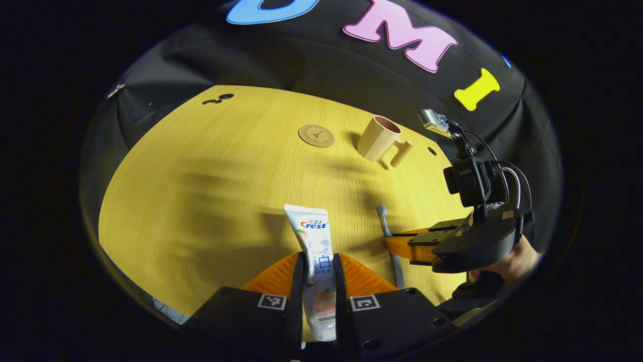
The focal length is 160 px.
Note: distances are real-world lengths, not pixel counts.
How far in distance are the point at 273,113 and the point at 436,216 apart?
1.700 feet

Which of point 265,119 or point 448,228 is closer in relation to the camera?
point 448,228

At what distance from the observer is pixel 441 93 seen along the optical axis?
16.17 inches

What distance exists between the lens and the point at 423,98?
46.4 centimetres

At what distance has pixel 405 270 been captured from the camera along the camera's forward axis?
0.677 feet

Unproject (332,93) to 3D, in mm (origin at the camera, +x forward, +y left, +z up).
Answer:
(530, -44, 396)

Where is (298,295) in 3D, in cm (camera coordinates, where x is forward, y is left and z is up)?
(6.8, 1.3, -6.9)

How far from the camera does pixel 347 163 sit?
33.1 cm

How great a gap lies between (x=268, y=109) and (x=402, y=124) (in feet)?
1.917

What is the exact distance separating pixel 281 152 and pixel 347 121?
0.919 ft

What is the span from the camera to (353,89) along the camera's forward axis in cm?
49.5

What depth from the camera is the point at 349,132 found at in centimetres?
42.4

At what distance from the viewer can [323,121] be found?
1.383ft

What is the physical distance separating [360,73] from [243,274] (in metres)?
0.657

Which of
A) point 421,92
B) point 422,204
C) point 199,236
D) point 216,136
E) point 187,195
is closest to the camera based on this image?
point 199,236

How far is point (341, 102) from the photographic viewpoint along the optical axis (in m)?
0.567

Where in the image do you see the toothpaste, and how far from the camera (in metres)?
(312, 236), 0.127 metres

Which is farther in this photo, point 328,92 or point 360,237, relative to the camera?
point 328,92
